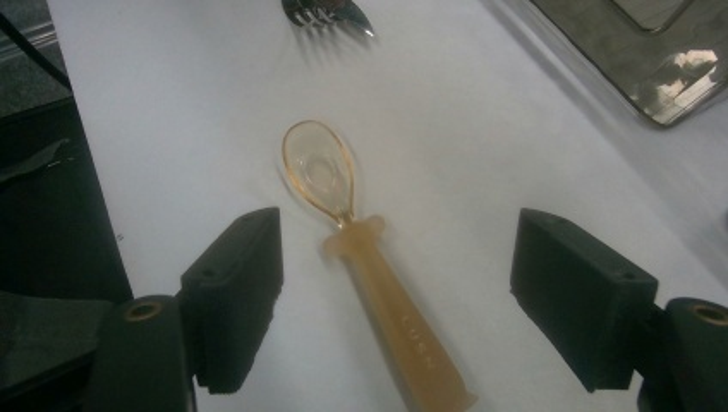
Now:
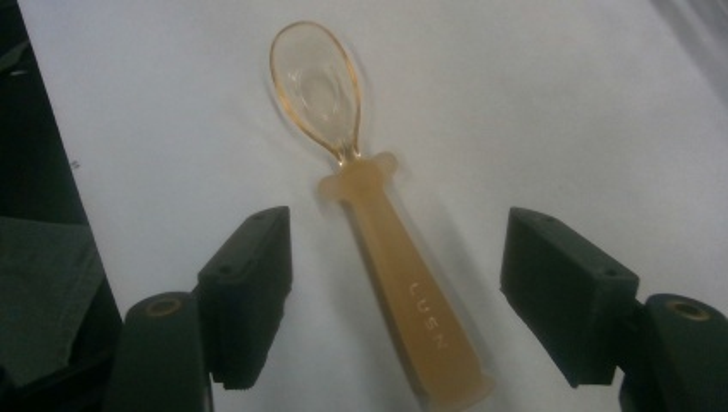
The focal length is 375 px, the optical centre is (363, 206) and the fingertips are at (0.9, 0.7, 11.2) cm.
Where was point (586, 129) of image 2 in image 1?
[532, 190]
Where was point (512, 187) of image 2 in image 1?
[479, 238]
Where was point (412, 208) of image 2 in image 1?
[400, 259]
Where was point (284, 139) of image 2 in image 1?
[292, 209]
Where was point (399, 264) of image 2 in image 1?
[391, 302]
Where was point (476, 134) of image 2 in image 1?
[447, 198]
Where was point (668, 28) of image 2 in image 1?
[582, 114]
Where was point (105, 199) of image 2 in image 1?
[144, 265]
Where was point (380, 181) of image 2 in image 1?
[372, 237]
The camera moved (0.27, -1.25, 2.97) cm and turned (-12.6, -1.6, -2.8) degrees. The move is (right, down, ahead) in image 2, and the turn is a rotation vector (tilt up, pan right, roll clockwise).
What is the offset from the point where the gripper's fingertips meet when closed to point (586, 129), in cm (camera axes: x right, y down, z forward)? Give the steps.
Same point in image 1: (532, 190)
Lens distortion: small
Without the rotation = (532, 190) rotated by (12.6, 1.6, 2.8) degrees = (553, 114)
Shift in x = 553 − 586 = -33 px
Pixels from centre = 553 − 363 = 190 px
Depth = (focal length × move right − pixels from centre × move ahead) / shift = (375 × 0.27 − 190 × 2.97) / (-33) = (101.25 − 564.3) / (-33) = -463.05 / (-33) = 14.0 cm
Right of the camera = (x − centre x) × depth / focal length = (586 − 363) × 14.0 / 375 = 8.3 cm
Down from the camera = (y − centre y) × depth / focal length = (129 − 206) × 14.0 / 375 = -2.9 cm
Offset = (right, down, depth) − fingertips = (8.3, -2.9, 14.0) − (0.9, 0.7, 11.2) = (7.4, -3.6, 2.8) cm
Between the fingers? no
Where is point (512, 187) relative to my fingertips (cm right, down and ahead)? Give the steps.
Same point in image 1: (479, 238)
Lens distortion: small
Without the rotation = (479, 238) rotated by (12.6, 1.6, 2.8) degrees = (491, 161)
Shift in y = 161 − 187 = -26 px
Pixels from centre = 161 − 206 = -45 px
Depth = (focal length × move down − pixels from centre × move ahead) / shift = (375 × (-1.25) − (-45) × 2.97) / (-26) = (-468.75 − (-133.65)) / (-26) = -335.1 / (-26) = 12.9 cm
Right of the camera = (x − centre x) × depth / focal length = (512 − 363) × 12.9 / 375 = 5.1 cm
Down from the camera = (y − centre y) × depth / focal length = (187 − 206) × 12.9 / 375 = -0.7 cm
Offset = (right, down, depth) − fingertips = (5.1, -0.7, 12.9) − (0.9, 0.7, 11.2) = (4.2, -1.4, 1.7) cm
Between the fingers? no
